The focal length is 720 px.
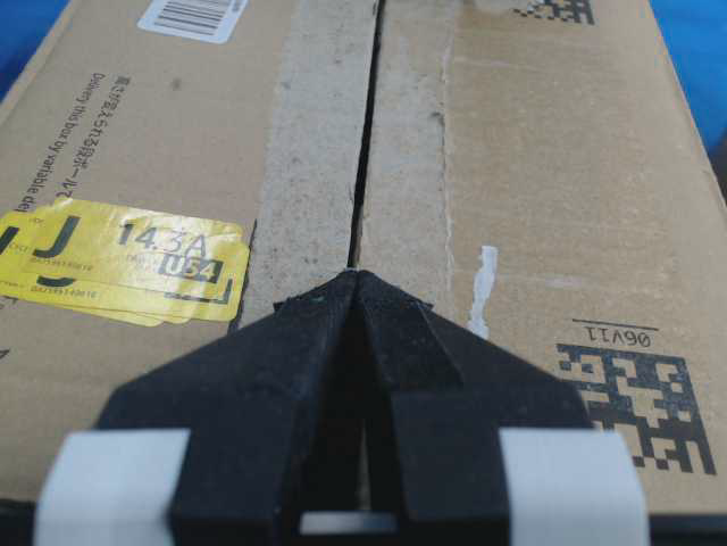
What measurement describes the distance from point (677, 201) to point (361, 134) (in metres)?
0.105

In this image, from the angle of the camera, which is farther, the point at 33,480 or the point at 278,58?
the point at 278,58

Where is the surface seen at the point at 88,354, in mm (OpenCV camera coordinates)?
(-64, 21, 177)

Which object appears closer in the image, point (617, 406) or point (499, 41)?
point (617, 406)

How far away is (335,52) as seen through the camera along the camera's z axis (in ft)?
0.868

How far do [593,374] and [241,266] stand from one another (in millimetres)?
98

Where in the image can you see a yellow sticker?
(126, 265)

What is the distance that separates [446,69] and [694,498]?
165mm

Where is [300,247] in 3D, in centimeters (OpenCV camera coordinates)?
(-1.4, -0.6, 20.5)

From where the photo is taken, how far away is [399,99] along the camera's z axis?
25.3 cm

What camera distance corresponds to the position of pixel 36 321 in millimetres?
181

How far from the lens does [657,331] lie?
0.198 metres

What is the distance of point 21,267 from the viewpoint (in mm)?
190

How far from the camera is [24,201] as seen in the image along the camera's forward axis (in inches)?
8.14

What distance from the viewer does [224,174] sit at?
8.67 inches

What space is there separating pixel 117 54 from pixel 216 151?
60mm

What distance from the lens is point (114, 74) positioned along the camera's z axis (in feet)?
0.802
